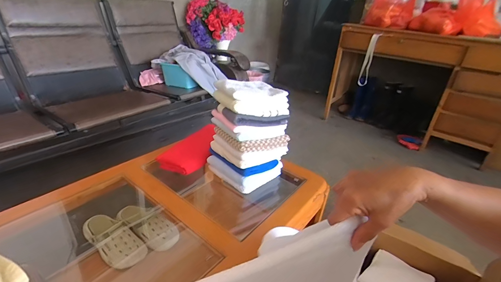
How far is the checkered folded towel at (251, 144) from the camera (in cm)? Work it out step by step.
Endpoints: (214, 130), (289, 139)
Actual size: about 24.3 cm
Size in the image = sqrt((289 - 214)^2 + (139 - 130)^2) = 76 px
Focal length: about 260 px
Depth = focal length * actual size / size in the image = 260 * 24.3 / 76 = 83.1 cm
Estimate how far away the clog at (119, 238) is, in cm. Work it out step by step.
Endpoints: (90, 217), (136, 264)
Actual size: about 22.8 cm
Size in the image = sqrt((136 - 90)^2 + (264 - 217)^2) = 66 px
Depth = focal length * actual size / size in the image = 260 * 22.8 / 66 = 89.8 cm
